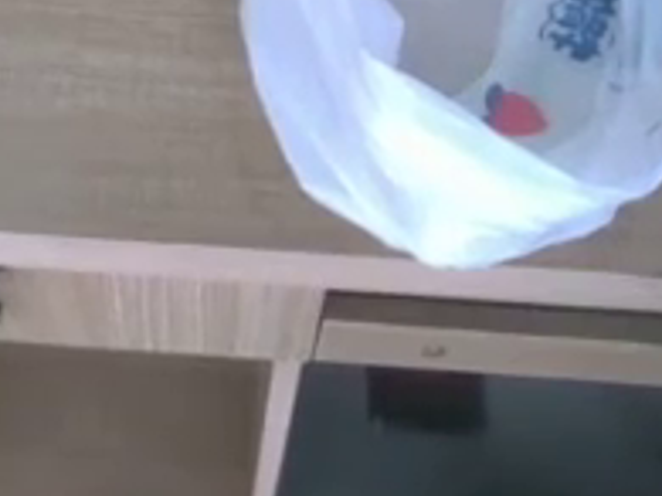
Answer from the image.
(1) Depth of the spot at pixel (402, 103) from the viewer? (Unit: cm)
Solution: approximately 34.4 centimeters
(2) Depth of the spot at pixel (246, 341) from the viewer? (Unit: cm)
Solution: approximately 54.6 centimeters
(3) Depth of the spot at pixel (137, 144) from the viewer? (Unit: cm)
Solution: approximately 44.0 centimeters
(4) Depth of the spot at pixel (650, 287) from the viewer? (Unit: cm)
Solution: approximately 44.5 centimeters
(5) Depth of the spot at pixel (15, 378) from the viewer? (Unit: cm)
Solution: approximately 100.6 centimeters
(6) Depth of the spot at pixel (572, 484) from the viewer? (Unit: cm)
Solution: approximately 115.4 centimeters
